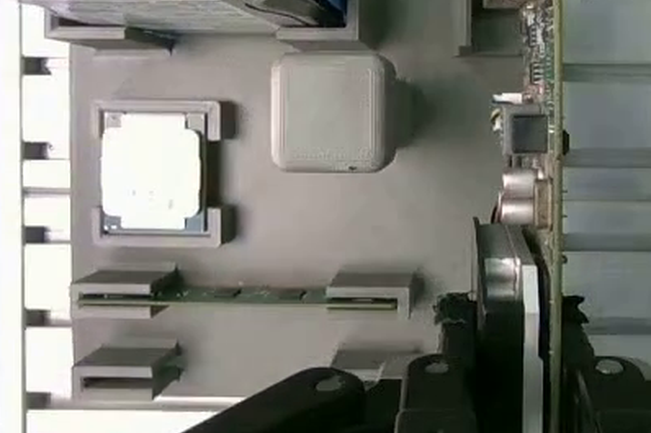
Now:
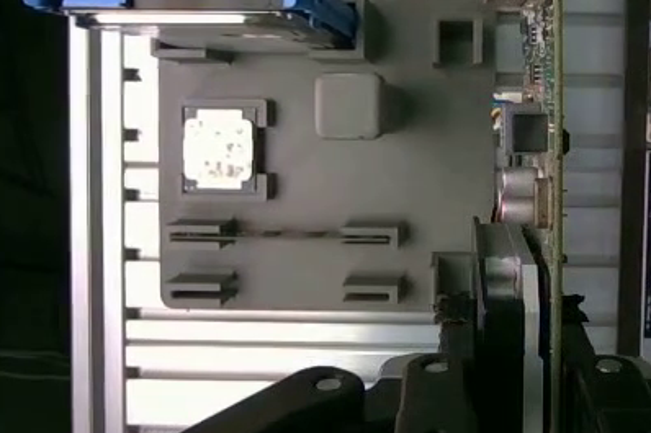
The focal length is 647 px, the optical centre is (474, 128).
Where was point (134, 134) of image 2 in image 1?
[41, 149]
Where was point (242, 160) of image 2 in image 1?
[186, 188]
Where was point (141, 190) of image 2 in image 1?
[49, 227]
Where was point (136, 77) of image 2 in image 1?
[43, 70]
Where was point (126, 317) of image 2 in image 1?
[28, 406]
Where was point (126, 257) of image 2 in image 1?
[28, 321]
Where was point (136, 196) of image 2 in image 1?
[42, 236]
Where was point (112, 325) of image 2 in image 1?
[6, 418]
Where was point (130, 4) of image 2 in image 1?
out of view
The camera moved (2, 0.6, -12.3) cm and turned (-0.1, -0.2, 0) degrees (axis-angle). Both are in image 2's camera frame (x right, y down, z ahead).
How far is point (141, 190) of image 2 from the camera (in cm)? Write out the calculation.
Match in image 1: (49, 227)
Lens distortion: small
Corrected for the turn = (49, 227) rotated by (0.1, 0.2, 0) degrees = (52, 226)
Shift in x = 52 - 141 = -89 px
Pixels from centre = 52 - 474 = -422 px
Depth = (focal length * move right - pixels from centre * move ahead) / shift = (647 * 2 - (-422) * (-12.3)) / (-89) = (1294 - 5190.6) / (-89) = -3896.6 / (-89) = 43.8 cm
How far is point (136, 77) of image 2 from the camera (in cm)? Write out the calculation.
Match in image 1: (43, 70)
Lens distortion: small
Corrected for the turn = (43, 70) rotated by (0.1, 0.2, 0) degrees = (46, 69)
Shift in x = 46 - 136 = -90 px
Pixels from centre = 46 - 474 = -428 px
Depth = (focal length * move right - pixels from centre * move ahead) / shift = (647 * 2 - (-428) * (-12.3)) / (-90) = (1294 - 5264.4) / (-90) = -3970.4 / (-90) = 44.1 cm
